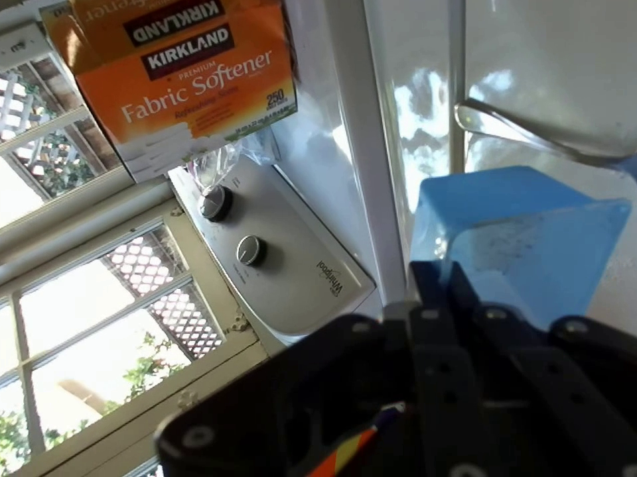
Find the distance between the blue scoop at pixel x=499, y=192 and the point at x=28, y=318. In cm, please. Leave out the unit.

144.4

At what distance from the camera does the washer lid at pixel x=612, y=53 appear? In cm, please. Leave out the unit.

17.4

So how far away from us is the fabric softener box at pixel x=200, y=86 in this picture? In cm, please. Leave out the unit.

44.6

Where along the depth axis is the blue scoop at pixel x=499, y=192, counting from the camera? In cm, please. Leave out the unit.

17.0

